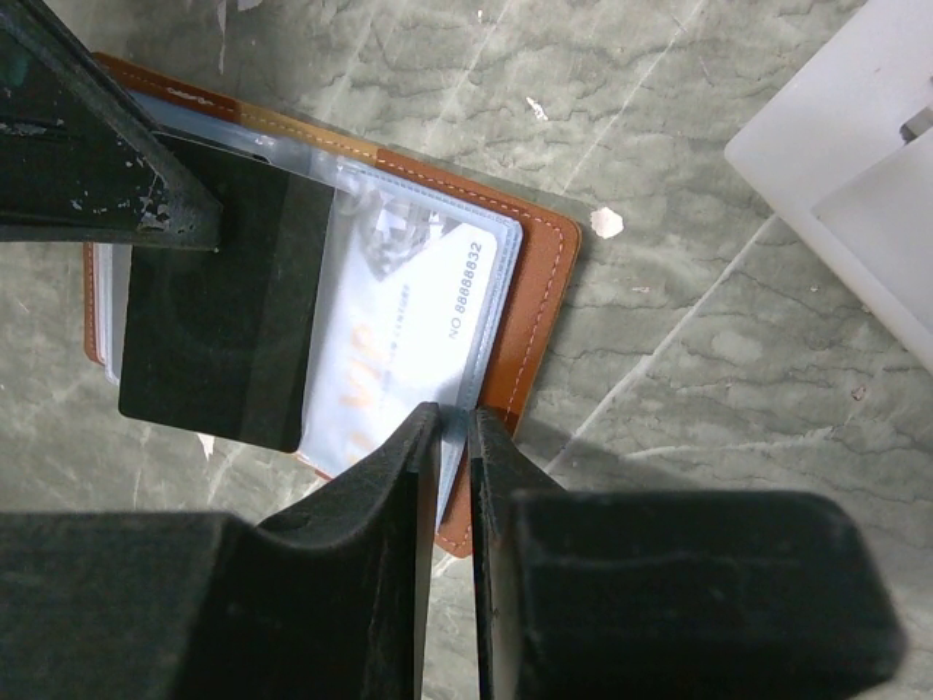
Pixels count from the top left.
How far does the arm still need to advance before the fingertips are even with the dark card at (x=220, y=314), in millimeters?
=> Along the gripper's pointing direction, the dark card at (x=220, y=314) lies ahead of the fingertips by 28 millimeters.
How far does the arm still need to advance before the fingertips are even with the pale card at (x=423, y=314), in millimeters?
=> Along the gripper's pointing direction, the pale card at (x=423, y=314) lies ahead of the fingertips by 18 millimeters.
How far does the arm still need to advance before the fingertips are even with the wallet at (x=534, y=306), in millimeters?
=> Along the gripper's pointing direction, the wallet at (x=534, y=306) lies ahead of the fingertips by 13 millimeters.
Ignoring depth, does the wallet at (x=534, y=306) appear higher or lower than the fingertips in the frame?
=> In the frame, the wallet at (x=534, y=306) appears higher than the fingertips.
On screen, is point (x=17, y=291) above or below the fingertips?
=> In the camera image, point (x=17, y=291) is above the fingertips.
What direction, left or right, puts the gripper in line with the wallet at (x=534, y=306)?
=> For alignment with the wallet at (x=534, y=306), the direction of travel is right.
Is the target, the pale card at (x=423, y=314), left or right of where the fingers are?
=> To grasp the pale card at (x=423, y=314), the jaws have to slide left.
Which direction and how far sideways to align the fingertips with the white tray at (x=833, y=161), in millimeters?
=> The off-center distance of the white tray at (x=833, y=161) from the gripper centerline is 50 millimeters right.
